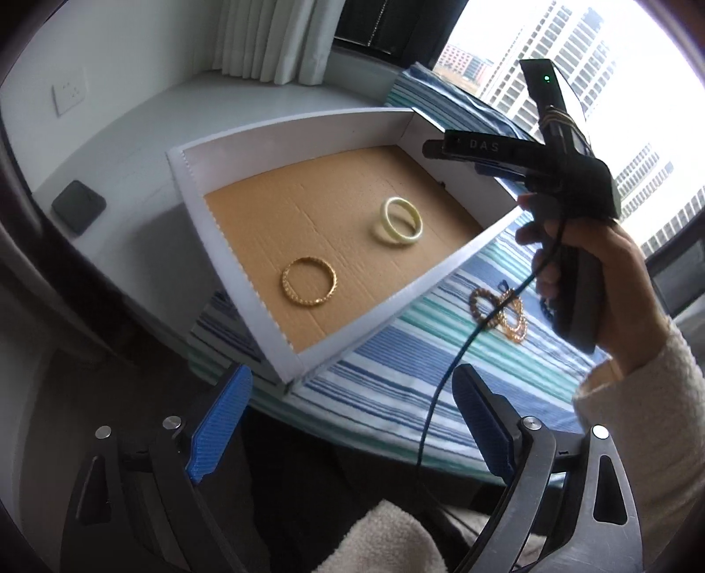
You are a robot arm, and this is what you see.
How far off is the point at 263,298 from the point at 499,291? Measure in m. -> Approximately 0.373 m.
Let me know the depth of the point at 390,65. Measure in m. -> I'd say 0.580 m.
What's the depth to the point at 263,298? Measure in m. -> It's 0.297 m away.
Between the point at 304,424 and the point at 499,291, which is further from where the shot was taken? -> The point at 499,291 is further away.
